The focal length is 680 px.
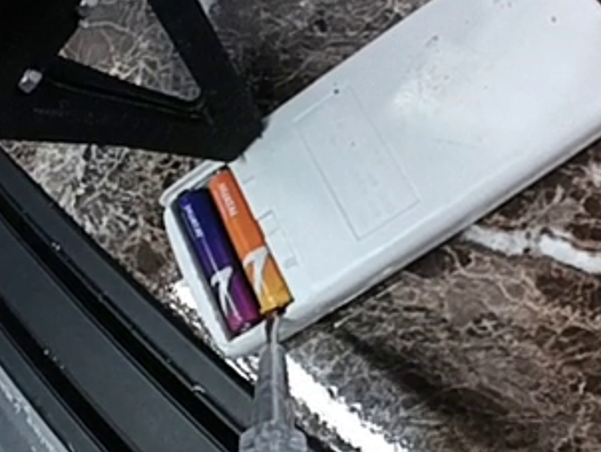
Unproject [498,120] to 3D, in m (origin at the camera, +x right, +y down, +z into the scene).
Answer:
(0.047, -0.024, 0.155)

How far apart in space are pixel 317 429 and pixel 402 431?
0.93 inches

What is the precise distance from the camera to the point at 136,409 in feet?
0.653

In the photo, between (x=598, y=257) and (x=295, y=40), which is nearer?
(x=598, y=257)

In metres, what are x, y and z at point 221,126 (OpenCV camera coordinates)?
(-0.020, -0.025, 0.170)

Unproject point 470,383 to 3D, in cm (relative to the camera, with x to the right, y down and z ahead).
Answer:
(4.2, 3.9, 16.3)

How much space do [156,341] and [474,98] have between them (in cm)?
11.6

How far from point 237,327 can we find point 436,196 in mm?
61

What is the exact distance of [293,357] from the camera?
0.600 feet

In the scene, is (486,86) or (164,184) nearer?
(486,86)

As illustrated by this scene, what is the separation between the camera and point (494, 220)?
0.169 m

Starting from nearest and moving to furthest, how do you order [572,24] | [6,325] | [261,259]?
[572,24], [261,259], [6,325]

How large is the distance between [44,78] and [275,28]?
0.086 m

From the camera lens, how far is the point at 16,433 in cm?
21.3

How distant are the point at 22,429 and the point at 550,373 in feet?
0.549

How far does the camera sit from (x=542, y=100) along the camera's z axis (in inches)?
5.93

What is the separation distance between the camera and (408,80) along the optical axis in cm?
16.6

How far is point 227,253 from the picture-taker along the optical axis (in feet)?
0.586

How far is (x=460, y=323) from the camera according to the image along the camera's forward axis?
0.549 feet

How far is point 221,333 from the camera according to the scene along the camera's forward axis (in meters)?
0.176

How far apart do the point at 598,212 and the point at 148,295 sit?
0.437 ft

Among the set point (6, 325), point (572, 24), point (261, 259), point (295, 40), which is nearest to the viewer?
point (572, 24)

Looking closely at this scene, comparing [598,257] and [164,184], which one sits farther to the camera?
[164,184]
